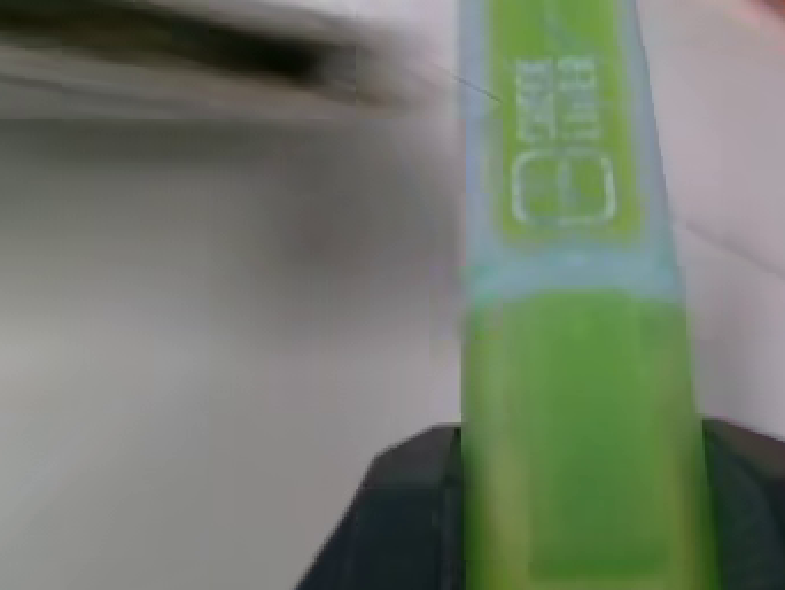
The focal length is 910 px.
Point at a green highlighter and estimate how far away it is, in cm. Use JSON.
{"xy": [586, 524], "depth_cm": 8.4}
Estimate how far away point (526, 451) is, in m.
0.088
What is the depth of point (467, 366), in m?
0.094
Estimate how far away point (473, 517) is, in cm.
8.7
